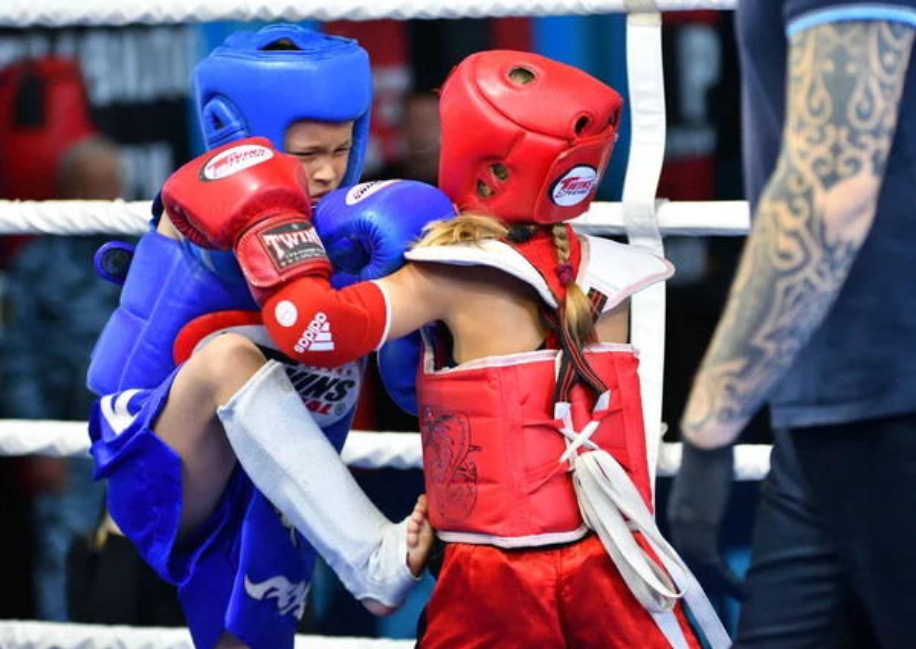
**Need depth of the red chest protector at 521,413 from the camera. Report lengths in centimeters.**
277.0

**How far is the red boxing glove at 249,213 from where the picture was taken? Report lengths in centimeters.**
275.4

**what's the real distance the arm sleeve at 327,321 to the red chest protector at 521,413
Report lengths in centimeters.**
28.5

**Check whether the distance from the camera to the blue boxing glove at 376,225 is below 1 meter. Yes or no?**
no

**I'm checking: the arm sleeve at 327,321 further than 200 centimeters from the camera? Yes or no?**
yes

